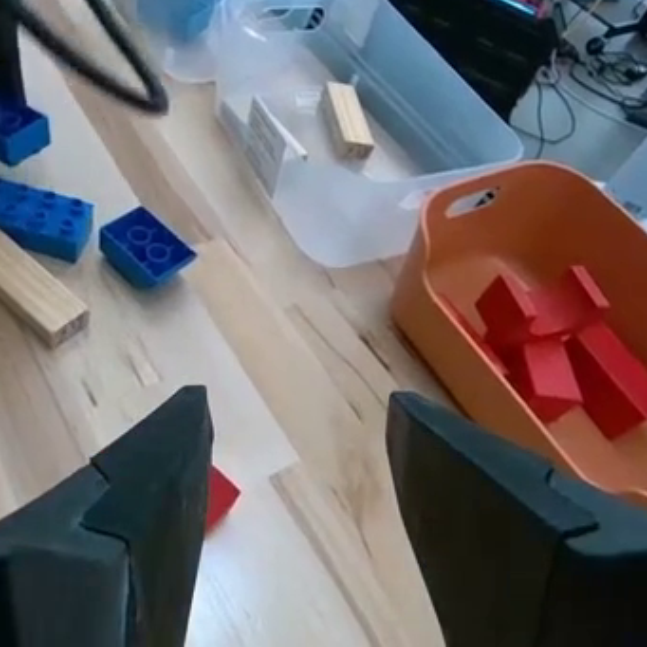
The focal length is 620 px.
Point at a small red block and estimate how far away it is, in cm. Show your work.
Position in the image: (537, 363)
Opposite edges: (524, 344), (568, 410)
Apparent span = √((568 − 524)² + (410 − 344)²) = 79 px
Actual span ≈ 4.3 cm
Depth = focal length × actual span ÷ apparent span = 620 × 4.3 ÷ 79 = 33.7 cm
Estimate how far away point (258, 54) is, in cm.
47.5
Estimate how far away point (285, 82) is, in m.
0.512
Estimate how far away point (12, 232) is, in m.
0.349
